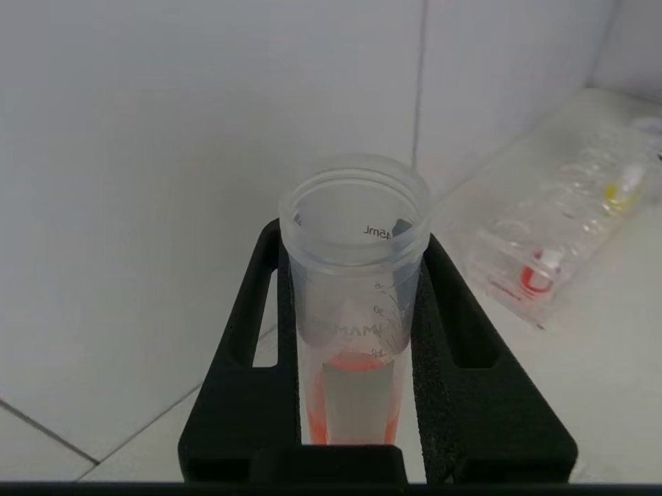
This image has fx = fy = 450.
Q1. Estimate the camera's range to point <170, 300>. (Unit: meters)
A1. 0.342

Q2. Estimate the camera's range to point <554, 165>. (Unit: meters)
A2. 0.578

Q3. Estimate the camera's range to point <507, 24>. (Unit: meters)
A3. 0.442

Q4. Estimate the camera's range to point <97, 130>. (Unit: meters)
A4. 0.242

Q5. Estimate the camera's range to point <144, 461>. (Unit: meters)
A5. 0.380

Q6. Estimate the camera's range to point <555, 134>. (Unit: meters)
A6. 0.614

